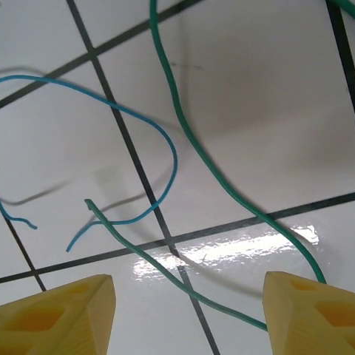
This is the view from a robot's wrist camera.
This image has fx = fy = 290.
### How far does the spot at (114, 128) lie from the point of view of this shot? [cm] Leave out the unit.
14.5

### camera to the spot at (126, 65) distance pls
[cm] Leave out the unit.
13.5

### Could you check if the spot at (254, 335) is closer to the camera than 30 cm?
Yep.

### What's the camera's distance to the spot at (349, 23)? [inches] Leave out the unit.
4.2

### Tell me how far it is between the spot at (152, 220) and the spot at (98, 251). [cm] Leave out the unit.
4.2

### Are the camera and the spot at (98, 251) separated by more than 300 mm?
Nope.

